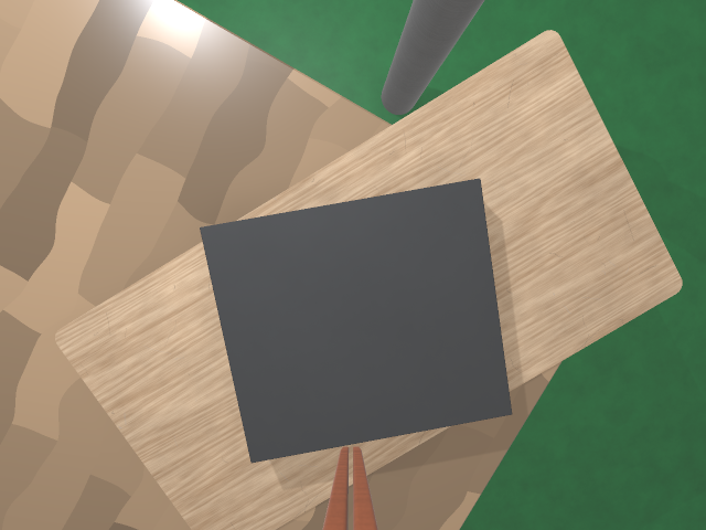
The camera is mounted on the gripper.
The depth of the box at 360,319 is 35.8 cm.
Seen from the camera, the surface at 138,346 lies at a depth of 39.7 cm.
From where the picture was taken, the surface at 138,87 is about 37.3 cm away.
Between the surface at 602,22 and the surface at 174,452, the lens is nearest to the surface at 174,452.
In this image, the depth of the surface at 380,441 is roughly 41.8 cm.
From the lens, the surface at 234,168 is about 38.4 cm away.
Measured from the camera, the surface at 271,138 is 38.2 cm away.
